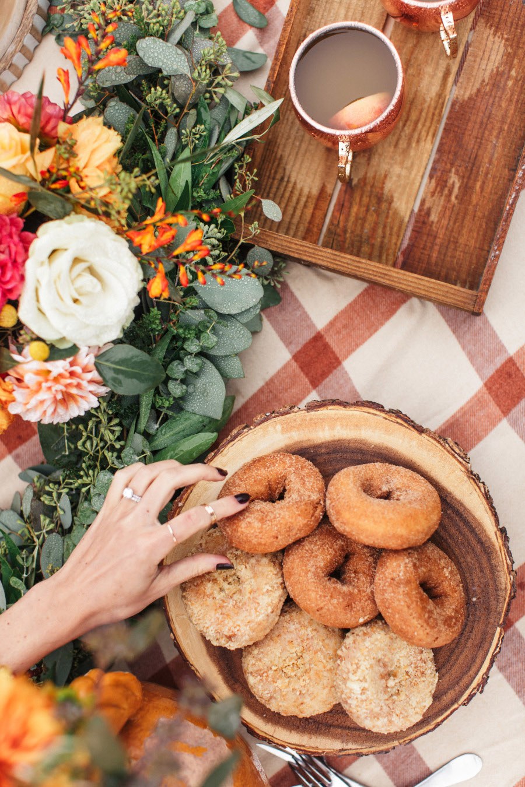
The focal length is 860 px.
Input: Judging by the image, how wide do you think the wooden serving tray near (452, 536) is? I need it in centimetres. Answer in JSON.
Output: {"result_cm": 25.8}
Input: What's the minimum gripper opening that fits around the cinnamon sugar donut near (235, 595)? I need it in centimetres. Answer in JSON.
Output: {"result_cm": 8.5}
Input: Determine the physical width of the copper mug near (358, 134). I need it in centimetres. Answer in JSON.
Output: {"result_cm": 8.1}
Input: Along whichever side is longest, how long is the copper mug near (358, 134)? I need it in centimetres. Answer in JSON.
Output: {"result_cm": 11.5}
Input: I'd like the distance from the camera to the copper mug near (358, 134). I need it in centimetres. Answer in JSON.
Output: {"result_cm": 62.0}
